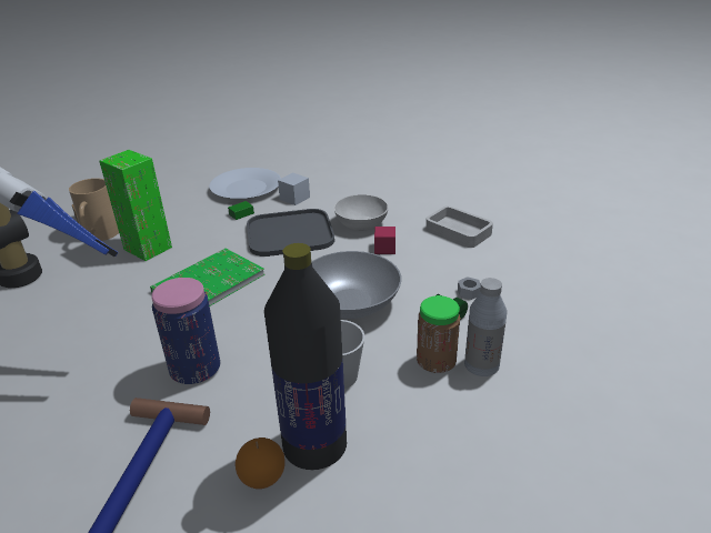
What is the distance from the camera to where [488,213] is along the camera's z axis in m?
1.358

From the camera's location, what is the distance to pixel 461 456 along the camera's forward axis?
80.0 centimetres

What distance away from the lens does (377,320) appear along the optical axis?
3.436 feet

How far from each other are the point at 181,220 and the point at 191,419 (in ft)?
2.085

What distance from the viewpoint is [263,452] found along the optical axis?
0.744 metres

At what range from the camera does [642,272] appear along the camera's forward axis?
114.8 centimetres

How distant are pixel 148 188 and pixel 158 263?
15.4 cm

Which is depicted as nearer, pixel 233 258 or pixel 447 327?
pixel 447 327

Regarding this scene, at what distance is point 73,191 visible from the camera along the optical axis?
1.280m

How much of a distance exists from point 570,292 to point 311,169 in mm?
765

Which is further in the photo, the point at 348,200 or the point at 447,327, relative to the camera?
the point at 348,200

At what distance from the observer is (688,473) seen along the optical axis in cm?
76.9

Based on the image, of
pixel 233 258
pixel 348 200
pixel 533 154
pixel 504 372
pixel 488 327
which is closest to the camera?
pixel 488 327

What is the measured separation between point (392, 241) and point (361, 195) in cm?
19.2

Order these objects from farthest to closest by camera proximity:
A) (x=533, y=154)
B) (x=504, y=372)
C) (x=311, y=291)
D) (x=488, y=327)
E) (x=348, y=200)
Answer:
1. (x=533, y=154)
2. (x=348, y=200)
3. (x=504, y=372)
4. (x=488, y=327)
5. (x=311, y=291)

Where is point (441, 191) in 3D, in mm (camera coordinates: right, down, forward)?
(208, -181, 1457)

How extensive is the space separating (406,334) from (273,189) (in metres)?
0.599

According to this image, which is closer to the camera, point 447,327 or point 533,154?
point 447,327

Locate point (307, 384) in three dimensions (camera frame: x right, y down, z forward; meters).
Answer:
(-0.056, 0.138, 0.705)

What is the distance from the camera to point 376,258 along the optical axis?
112.5 cm

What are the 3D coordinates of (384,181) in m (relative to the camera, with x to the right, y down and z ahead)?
(0.074, -0.213, 1.512)

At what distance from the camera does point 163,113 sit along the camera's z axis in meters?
1.988

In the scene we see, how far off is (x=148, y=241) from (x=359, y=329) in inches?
21.41
